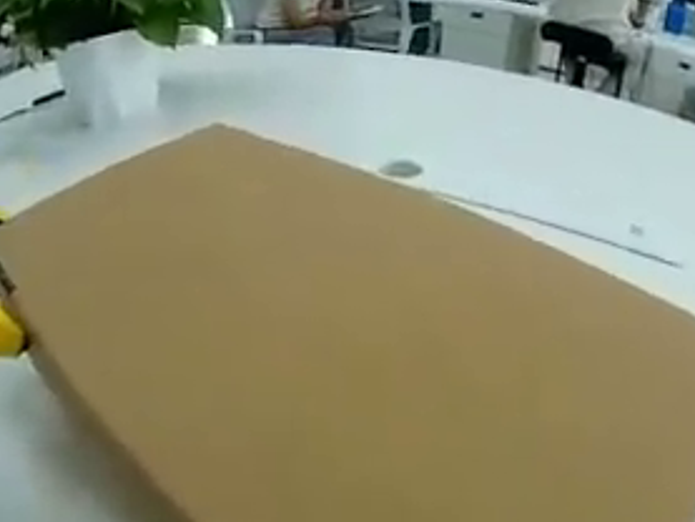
<question>Calculate the distance from the surface at 631,370 to the surface at 289,164.
a: 29.3 centimetres
b: 16.6 centimetres</question>
<answer>b</answer>
<question>What's the camera's distance to the surface at 289,164?
a: 23.5 centimetres
b: 33.8 centimetres
c: 48.6 centimetres</question>
<answer>a</answer>
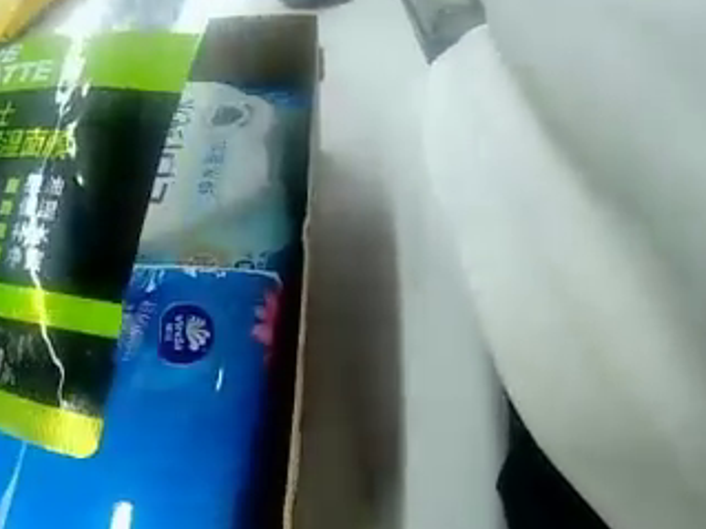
<question>Calculate the distance from the surface at 151,514 to the surface at 100,286.
a: 3.4 centimetres
b: 10.0 centimetres
c: 5.8 centimetres
d: 2.0 centimetres</question>
<answer>c</answer>
<question>What's the camera's distance to the surface at 377,346?
a: 19.5 centimetres
b: 31.8 centimetres</question>
<answer>a</answer>
